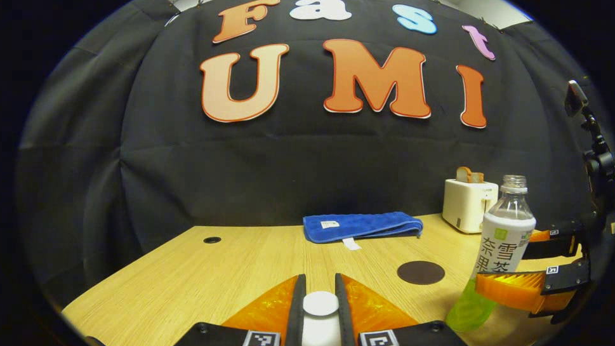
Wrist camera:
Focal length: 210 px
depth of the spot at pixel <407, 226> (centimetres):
51.3
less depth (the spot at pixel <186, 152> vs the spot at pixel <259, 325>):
spot at pixel <259, 325>
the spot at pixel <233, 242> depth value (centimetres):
54.6
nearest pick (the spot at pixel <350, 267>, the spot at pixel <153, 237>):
spot at pixel <350, 267>
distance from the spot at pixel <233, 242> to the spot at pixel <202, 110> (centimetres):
50.6
